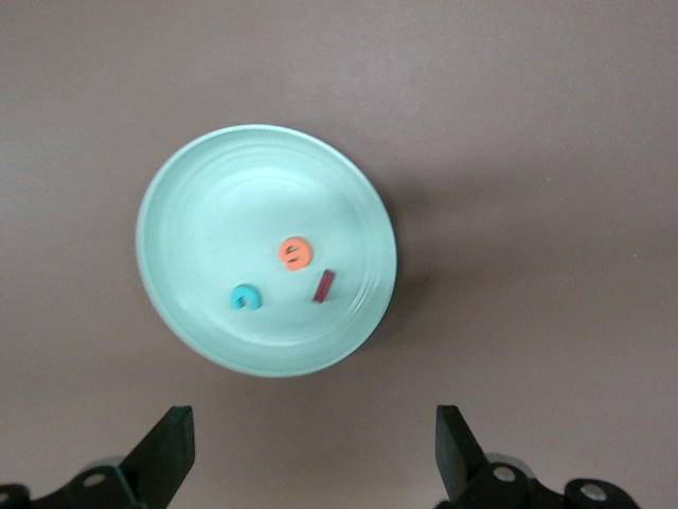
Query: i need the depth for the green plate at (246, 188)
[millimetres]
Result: 313 millimetres
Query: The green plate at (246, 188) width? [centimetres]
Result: 19.7 centimetres
